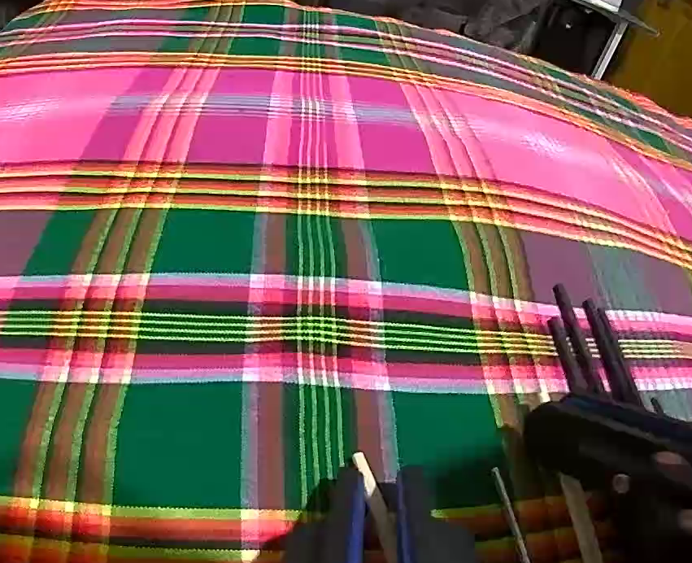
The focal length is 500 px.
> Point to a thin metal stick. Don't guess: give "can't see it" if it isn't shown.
(514,525)
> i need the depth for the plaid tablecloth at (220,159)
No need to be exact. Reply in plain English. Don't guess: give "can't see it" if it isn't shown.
Roughly 0.20 m.
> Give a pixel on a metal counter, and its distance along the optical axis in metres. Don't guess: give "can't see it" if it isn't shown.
can't see it
